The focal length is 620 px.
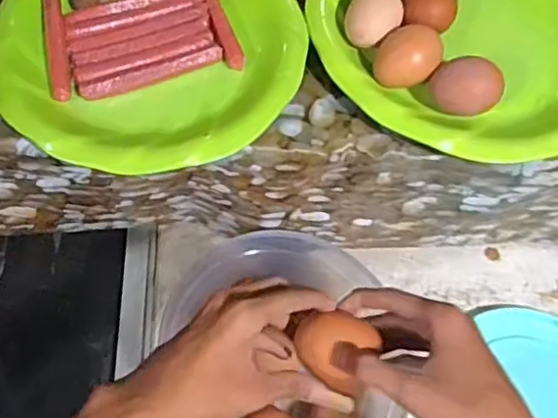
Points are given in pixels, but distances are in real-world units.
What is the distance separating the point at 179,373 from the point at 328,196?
201mm

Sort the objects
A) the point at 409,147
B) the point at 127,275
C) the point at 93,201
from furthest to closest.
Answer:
1. the point at 127,275
2. the point at 93,201
3. the point at 409,147

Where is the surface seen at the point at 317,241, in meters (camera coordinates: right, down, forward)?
(0.032, 0.027, 0.586)

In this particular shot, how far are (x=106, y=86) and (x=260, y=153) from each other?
0.124 meters

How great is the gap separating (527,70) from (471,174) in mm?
91

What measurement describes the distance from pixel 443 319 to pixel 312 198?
6.05 inches

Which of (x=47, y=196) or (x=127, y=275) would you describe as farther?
(x=127, y=275)

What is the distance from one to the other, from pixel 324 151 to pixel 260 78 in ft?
0.231

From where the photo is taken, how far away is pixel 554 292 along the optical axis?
67.7cm

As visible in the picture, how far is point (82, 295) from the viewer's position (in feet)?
2.043

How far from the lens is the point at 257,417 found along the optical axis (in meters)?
0.549

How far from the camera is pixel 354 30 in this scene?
472mm

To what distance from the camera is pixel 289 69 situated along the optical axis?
45.6 cm

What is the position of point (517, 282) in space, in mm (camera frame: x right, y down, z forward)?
(232, 67, 676)

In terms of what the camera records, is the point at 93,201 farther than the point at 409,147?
Yes

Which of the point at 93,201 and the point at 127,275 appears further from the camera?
the point at 127,275

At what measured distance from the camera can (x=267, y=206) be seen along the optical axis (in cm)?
52.1

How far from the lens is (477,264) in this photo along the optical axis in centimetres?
68.1

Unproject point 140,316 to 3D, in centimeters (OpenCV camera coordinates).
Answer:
(-13.3, 9.9, 59.6)

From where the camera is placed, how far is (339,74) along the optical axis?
1.512 ft

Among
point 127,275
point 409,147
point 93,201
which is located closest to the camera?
point 409,147

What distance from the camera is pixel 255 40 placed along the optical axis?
1.535 ft

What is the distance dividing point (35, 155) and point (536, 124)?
363 millimetres
